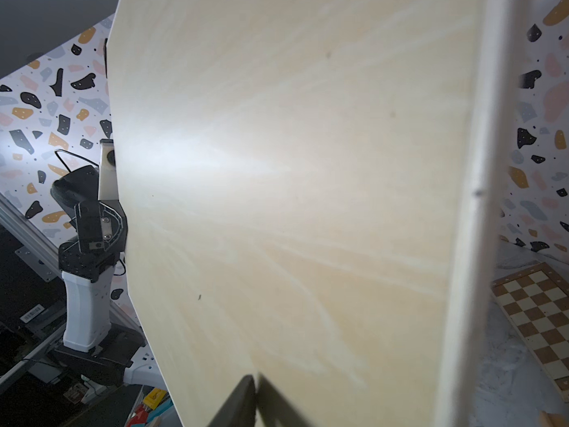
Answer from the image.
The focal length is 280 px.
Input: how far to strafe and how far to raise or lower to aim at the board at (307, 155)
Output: Left 0 inches, then up 3 inches
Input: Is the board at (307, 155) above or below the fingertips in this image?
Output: Above
